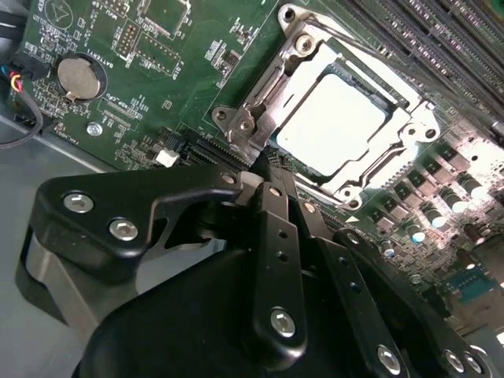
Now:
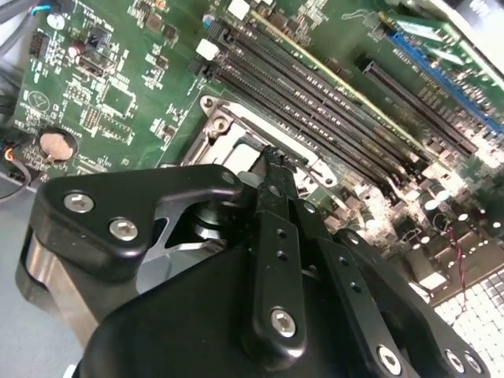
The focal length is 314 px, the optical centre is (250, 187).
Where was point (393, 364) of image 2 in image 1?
on the gripper
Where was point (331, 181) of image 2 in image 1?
[432, 133]
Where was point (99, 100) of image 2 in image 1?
[141, 11]
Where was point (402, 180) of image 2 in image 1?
out of view
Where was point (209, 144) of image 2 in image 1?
[286, 75]
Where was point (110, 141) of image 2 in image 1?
[150, 73]
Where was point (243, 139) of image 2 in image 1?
[331, 69]
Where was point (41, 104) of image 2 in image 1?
[61, 17]
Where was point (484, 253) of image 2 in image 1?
out of view
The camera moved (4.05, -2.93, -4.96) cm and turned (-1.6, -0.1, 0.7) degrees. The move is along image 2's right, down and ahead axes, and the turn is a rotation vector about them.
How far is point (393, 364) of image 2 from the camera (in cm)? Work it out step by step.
Match in image 1: it moves with the camera, so can't triangulate
Depth: about 6.3 cm
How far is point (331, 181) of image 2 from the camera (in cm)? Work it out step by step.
Match in image 1: (432, 133)
Lens distortion: small
Corrected for the turn = (432, 133) rotated by (1.6, 0.1, -0.7) degrees = (433, 122)
Shift in x = 433 - 331 = 102 px
Pixels from centre = 433 - 250 = 183 px
Depth = (focal length * move right - pixels from centre * move ahead) / shift = (314 * 4.05 - 183 * (-4.96)) / 102 = (1271.7 - (-907.68)) / 102 = 2179.38 / 102 = 21.4 cm
